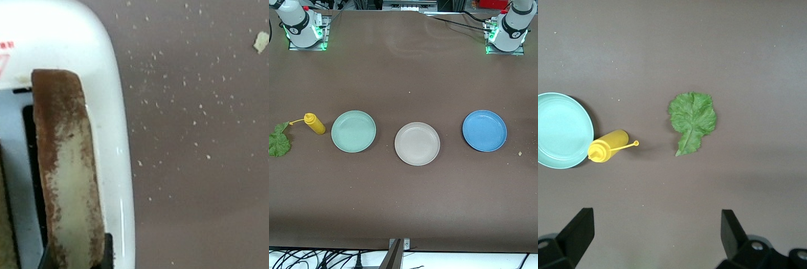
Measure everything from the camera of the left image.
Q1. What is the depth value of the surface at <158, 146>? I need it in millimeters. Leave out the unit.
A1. 411

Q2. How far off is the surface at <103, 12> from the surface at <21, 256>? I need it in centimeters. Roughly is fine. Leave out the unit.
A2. 22

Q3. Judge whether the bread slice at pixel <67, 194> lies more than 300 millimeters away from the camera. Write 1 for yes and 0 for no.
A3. 0

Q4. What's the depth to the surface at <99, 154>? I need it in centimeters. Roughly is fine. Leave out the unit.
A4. 23

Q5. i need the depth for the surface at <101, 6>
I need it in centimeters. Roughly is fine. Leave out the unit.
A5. 36

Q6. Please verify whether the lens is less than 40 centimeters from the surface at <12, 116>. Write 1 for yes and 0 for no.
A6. 1

